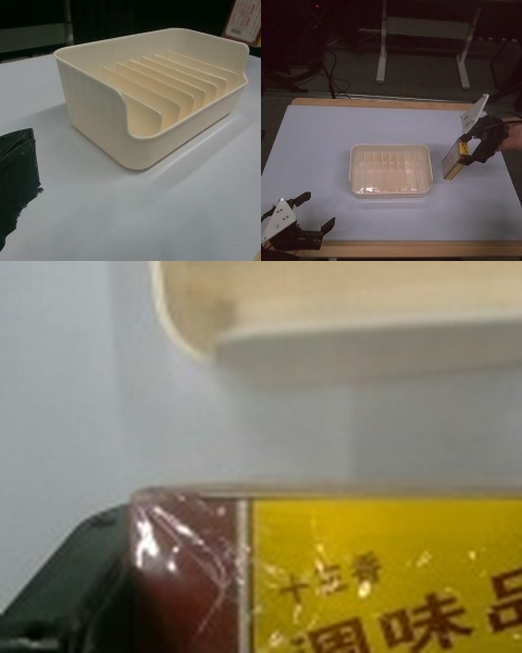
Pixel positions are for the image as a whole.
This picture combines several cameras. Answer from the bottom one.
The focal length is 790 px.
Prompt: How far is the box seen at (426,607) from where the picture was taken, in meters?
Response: 0.080 m

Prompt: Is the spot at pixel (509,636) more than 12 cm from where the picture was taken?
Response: no

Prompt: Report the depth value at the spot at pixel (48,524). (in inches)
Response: 11.5 in

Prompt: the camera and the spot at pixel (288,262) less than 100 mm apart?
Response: no

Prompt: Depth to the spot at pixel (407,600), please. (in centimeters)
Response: 8.0 cm

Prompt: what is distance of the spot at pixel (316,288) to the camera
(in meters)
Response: 0.280 m

